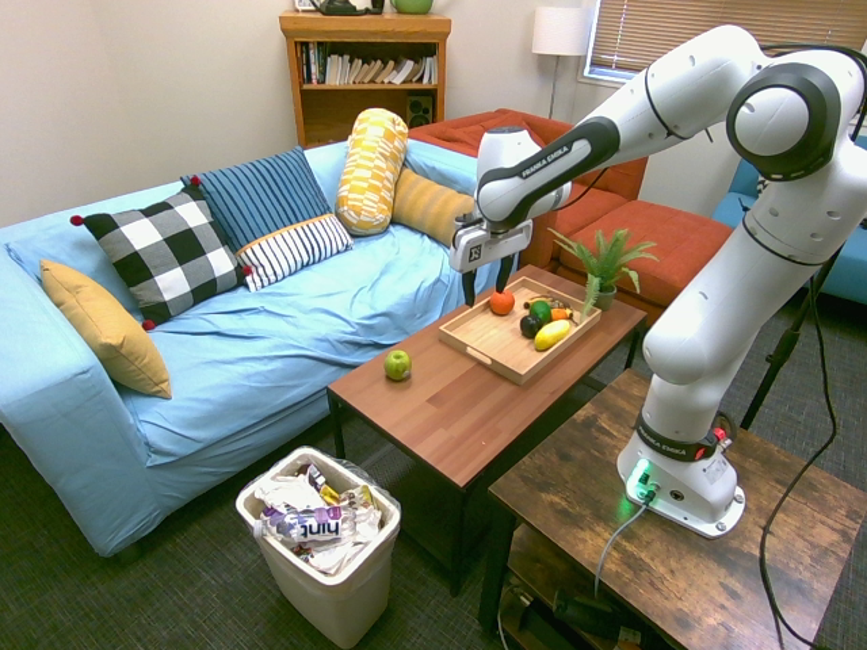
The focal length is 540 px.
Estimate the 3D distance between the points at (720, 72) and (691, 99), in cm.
4.0
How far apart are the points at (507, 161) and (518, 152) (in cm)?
2.5
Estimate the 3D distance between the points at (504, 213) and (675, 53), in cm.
30.9
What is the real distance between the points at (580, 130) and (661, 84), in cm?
11.2
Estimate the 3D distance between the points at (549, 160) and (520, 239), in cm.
32.3
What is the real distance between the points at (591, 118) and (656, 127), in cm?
8.6
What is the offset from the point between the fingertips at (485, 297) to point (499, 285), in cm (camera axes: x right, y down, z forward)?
3.0, -2.7, 1.3
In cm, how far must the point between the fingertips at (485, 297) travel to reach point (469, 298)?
5.4
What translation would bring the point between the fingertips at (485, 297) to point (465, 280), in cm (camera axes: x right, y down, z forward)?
-4.7, -3.0, -6.0
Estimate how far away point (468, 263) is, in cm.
102.5
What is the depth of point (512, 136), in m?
0.917
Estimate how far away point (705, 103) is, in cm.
66.1
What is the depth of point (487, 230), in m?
1.020
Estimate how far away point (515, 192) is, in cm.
83.2
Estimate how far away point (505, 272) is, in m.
1.131
